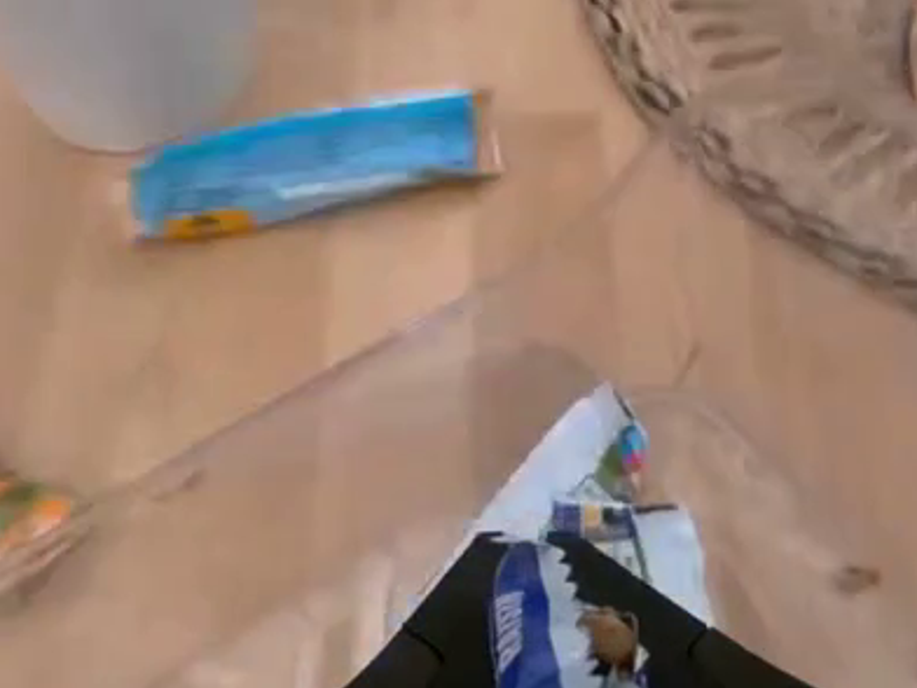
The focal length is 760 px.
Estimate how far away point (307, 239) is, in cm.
25.9
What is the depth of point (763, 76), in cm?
27.3
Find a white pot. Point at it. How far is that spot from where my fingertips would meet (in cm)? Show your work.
Where the fingertips would meet: pixel (521, 557), depth ≈ 11.0 cm
White pot: pixel (125, 64), depth ≈ 25.0 cm
Ahead = object depth - fingertip depth = 25.0 - 11.0 = 14.0 cm
Right of the fingertips ≈ -11.8 cm
Down from the fingertips ≈ -13.9 cm
Distance = sqrt(ahead^2 + right^2 + down^2) = sqrt(14.0^2 + (-11.8)^2 + (-13.9)^2) = 23.0 cm
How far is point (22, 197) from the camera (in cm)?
27.2
